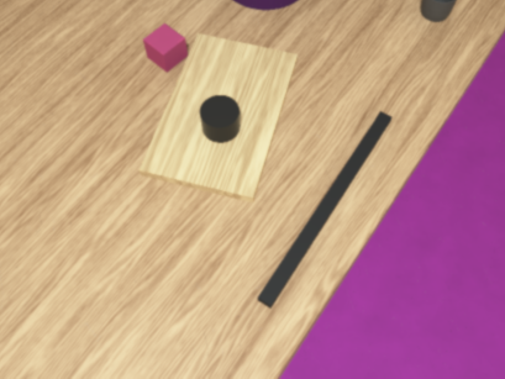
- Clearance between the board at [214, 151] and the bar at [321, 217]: 0.058 meters
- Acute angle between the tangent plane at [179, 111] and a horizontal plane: 0°
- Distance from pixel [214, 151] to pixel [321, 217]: 0.131 meters
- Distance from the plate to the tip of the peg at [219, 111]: 0.029 meters
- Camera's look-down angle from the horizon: 63°
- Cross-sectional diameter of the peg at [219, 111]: 0.041 meters
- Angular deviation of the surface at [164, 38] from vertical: 90°
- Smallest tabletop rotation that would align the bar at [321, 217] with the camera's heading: 34°
